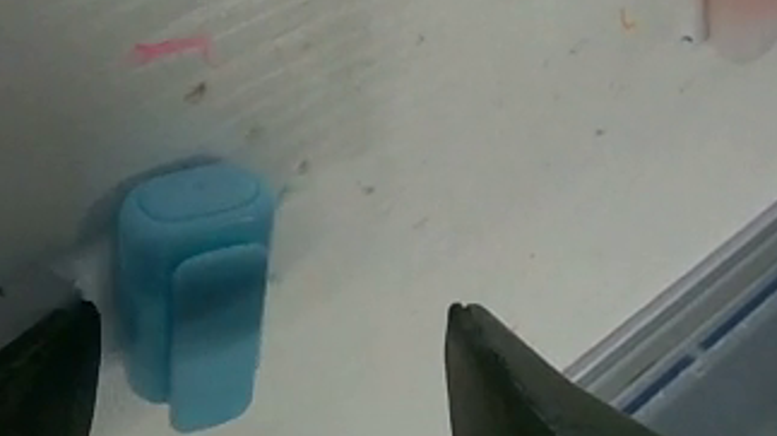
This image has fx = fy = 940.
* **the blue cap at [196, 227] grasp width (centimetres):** 2.3
